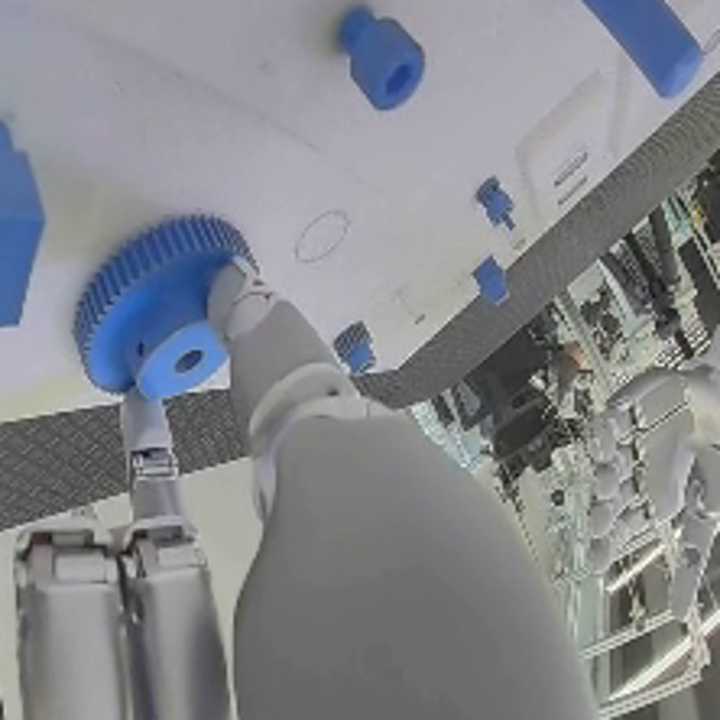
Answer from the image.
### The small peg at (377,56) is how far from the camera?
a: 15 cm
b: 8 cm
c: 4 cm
b

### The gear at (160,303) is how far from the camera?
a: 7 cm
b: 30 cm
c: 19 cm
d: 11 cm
d

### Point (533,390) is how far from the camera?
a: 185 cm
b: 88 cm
a

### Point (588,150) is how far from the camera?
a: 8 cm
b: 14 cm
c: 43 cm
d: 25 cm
d

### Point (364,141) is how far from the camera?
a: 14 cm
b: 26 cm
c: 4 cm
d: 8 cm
a

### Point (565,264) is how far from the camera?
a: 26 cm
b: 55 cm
b

